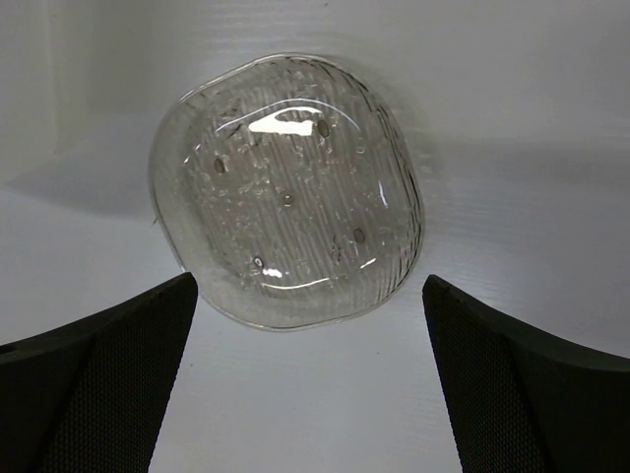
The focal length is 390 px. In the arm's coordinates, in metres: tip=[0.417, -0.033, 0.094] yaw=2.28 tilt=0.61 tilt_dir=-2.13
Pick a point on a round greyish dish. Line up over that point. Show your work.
Round greyish dish: pixel (285, 191)
Where the gripper would land: (342, 228)
Gap right in the picture ~ -0.033 m
Gap up in the picture ~ 0.020 m
Picture right, in the arm's axes = (cos(yaw), sin(yaw)) = (cos(2.28), sin(2.28)) = (-0.651, 0.759)
Picture up, in the arm's axes = (-sin(yaw), cos(yaw)) = (-0.759, -0.651)
Move = gap right * picture right + gap up * picture up = -0.033 * (-0.651, 0.759) + 0.020 * (-0.759, -0.651) = (0.006, -0.038) m
Goal = tip + move = (0.417, -0.033) + (0.006, -0.038) = (0.423, -0.071) m
Length of the move = sqrt(0.006**2 + (-0.038)**2) = 0.038 m
Lined up to begin with (within 0.02 m)? 0.038 >= 0.02, so no
